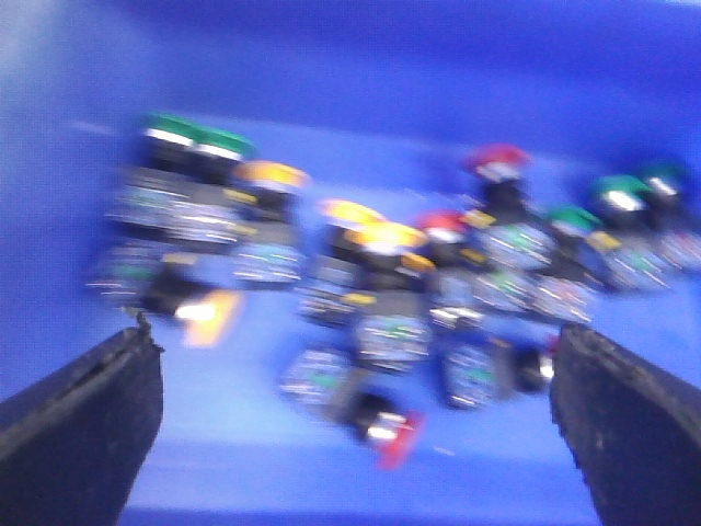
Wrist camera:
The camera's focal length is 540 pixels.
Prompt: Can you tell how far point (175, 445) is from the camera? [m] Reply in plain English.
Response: Relative to the camera, point (175, 445) sits at a depth of 0.308 m.

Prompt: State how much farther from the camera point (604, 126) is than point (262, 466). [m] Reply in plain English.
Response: The camera's distance to point (604, 126) is greater than its distance to point (262, 466) by 0.060 m.

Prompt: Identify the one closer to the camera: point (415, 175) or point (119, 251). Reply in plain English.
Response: Looking at point (415, 175) and point (119, 251), what sits nearer the lens is point (119, 251).

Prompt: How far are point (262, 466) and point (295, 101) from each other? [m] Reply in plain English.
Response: Measured in 3D, the distance from point (262, 466) to point (295, 101) is 0.228 m.

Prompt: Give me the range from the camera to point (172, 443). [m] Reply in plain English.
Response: Point (172, 443) is at a depth of 0.309 m.

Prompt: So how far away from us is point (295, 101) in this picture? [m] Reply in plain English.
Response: The camera sees point (295, 101) at a depth of 0.360 m.

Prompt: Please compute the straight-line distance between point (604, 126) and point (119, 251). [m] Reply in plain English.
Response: The real-world distance between point (604, 126) and point (119, 251) is approximately 0.323 m.

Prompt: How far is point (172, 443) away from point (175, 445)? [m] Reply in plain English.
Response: The straight-line distance between point (172, 443) and point (175, 445) is 0.002 m.

